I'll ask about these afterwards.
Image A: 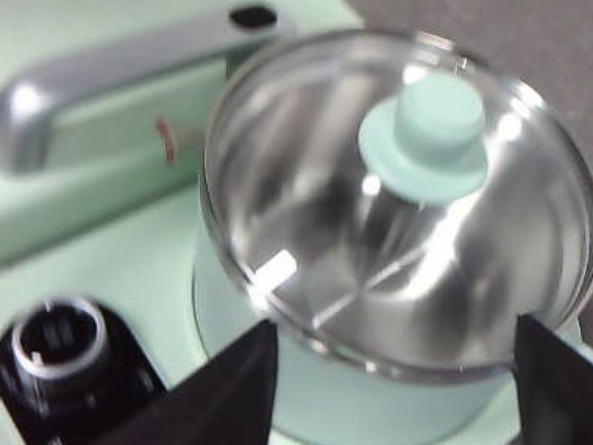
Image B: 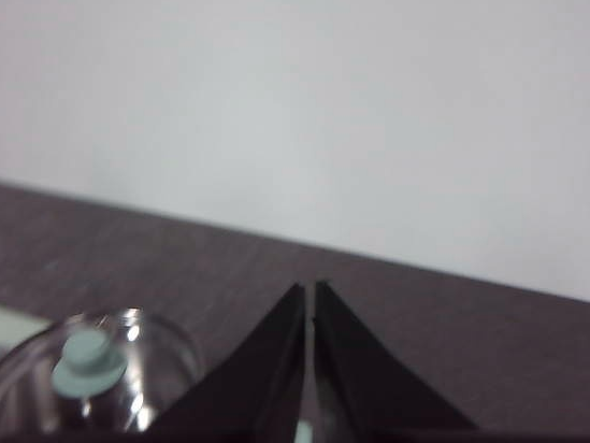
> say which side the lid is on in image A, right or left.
right
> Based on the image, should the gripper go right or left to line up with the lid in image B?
left
